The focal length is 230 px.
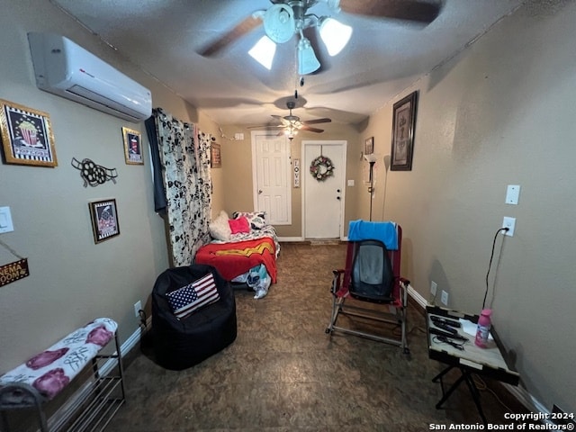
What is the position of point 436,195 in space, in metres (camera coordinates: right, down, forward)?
(1.39, -0.19, 2.18)

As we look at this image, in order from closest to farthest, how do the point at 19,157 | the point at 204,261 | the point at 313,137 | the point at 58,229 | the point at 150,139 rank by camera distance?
the point at 19,157 → the point at 58,229 → the point at 150,139 → the point at 204,261 → the point at 313,137

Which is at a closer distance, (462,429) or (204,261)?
(462,429)

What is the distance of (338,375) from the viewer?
64.8 inches

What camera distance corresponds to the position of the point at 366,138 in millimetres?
4039

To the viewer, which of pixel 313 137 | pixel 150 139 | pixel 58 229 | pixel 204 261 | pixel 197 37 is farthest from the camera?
pixel 313 137

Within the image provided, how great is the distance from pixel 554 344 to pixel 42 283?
2.71m

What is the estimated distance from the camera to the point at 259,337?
205 cm

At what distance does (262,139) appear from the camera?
4.46 meters

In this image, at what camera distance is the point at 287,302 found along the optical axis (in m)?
2.60

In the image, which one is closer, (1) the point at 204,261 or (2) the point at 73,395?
(2) the point at 73,395

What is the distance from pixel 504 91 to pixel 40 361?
2.98m

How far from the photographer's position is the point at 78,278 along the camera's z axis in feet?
4.69

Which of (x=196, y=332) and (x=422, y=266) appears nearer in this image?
(x=196, y=332)

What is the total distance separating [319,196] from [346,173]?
0.70 metres

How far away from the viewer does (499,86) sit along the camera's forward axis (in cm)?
151

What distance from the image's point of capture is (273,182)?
182 inches

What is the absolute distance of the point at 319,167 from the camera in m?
4.55

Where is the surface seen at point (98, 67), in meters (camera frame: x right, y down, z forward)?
(-1.10, -0.86, 1.35)

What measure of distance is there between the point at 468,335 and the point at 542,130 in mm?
1252

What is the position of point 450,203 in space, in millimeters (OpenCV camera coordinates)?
(1394, -104, 1995)

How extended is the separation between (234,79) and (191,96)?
79 cm

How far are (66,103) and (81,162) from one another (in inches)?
13.4
